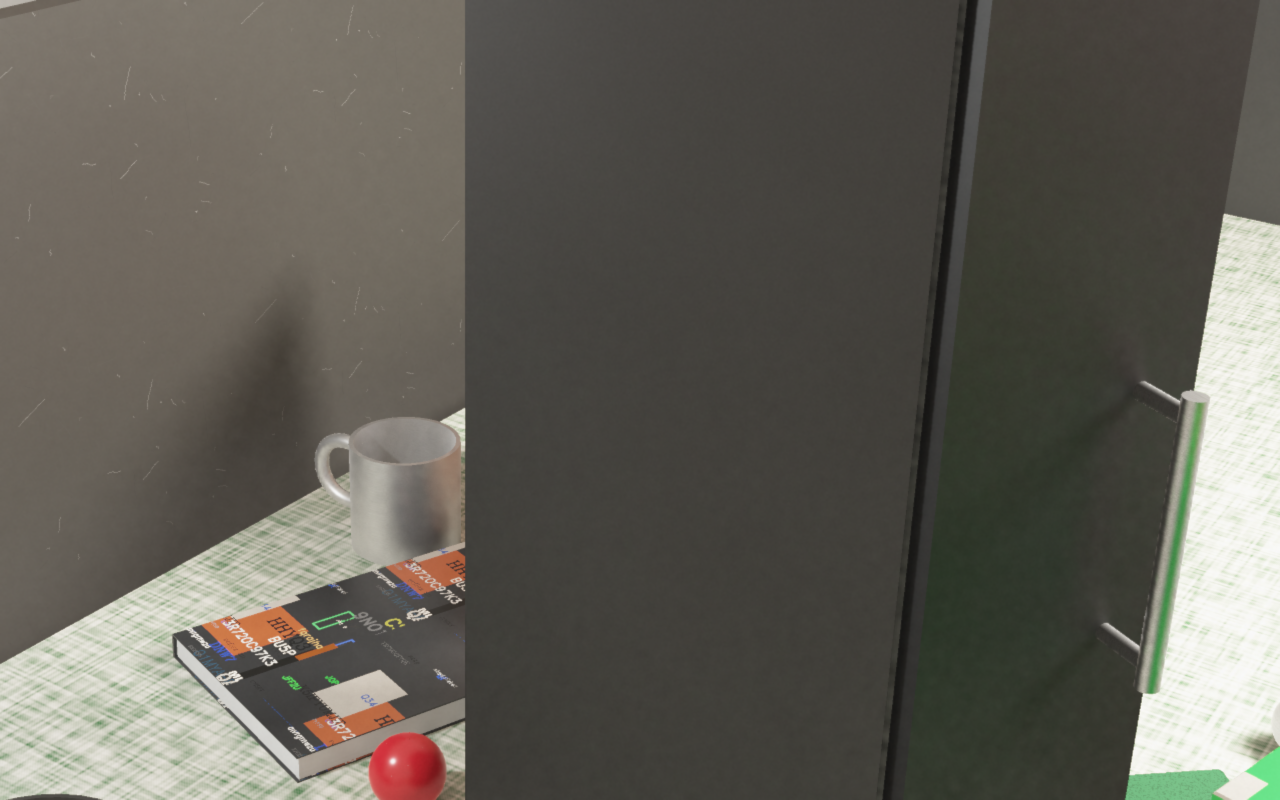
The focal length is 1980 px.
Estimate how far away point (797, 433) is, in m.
0.78
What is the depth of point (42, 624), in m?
1.34
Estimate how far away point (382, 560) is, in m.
1.33
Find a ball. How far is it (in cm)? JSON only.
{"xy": [407, 768], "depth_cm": 106.6}
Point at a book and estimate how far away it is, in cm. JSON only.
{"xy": [341, 663], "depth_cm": 119.1}
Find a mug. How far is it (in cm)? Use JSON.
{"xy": [398, 493], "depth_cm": 131.1}
